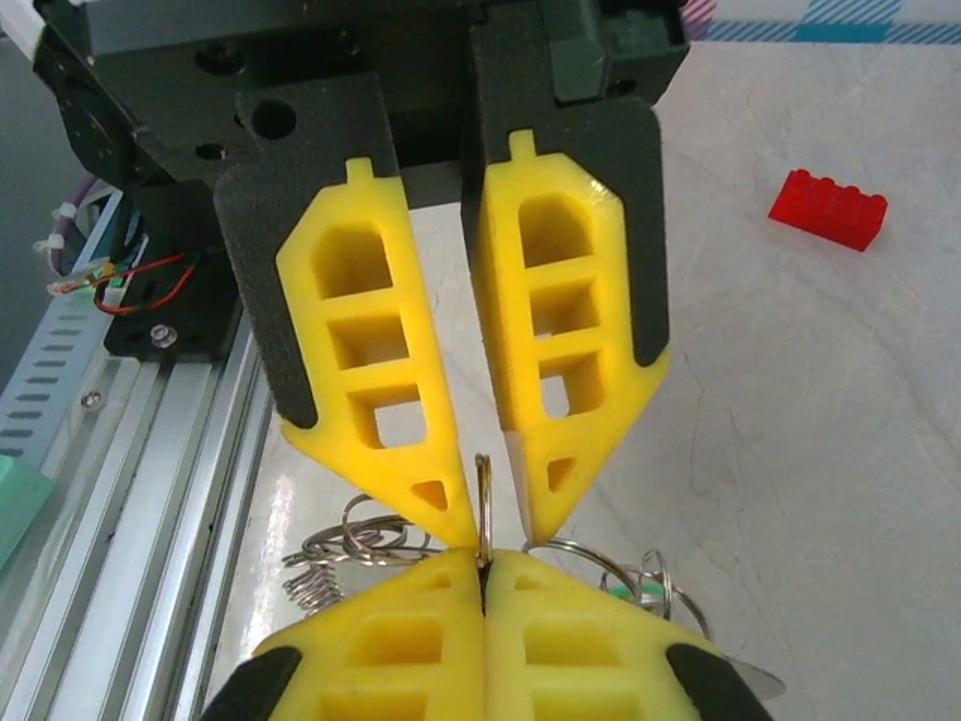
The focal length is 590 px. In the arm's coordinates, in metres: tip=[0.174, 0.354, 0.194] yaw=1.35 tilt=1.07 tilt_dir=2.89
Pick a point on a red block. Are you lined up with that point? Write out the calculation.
Red block: pixel (846, 217)
Spot straight below the gripper: (460, 698)
Error right in the image ≈ 0.243 m
Error up in the image ≈ 0.266 m
Image right, in the arm's axes = (cos(yaw), sin(yaw)) = (cos(1.35), sin(1.35)) = (0.219, 0.976)
Image up, in the arm's axes = (-sin(yaw), cos(yaw)) = (-0.976, 0.219)
Move = error right × image right + error up × image up = 0.243 × (0.219, 0.976) + 0.266 × (-0.976, 0.219) = (-0.206, 0.295) m
New position = tip + move = (0.174, 0.354) + (-0.206, 0.295) = (-0.032, 0.649) m
Length of the move = √((-0.206)² + 0.295²) = 0.360 m
Lined up (within 0.02 m)? 0.360 ≥ 0.02, so no
